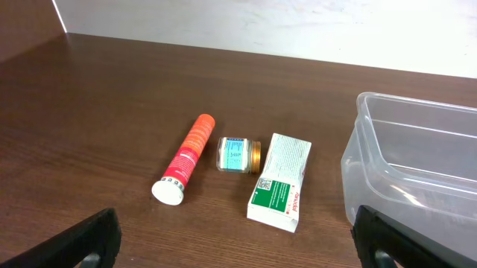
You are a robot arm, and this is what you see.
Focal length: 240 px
### Looking at the picture, what's the actual width of the small jar? I need it in millimetres.
Around 51mm.

### Compute the depth of the orange tube in camera coordinates. I need it in millimetres.
Around 283mm.

### Kindly provide the distance between the small jar @ [238, 155] and the green-and-white box @ [281, 182]. I need it in millimetres.
Around 58mm.

### The green-and-white box is how far from the camera? I need it in millimetres.
Around 259mm.

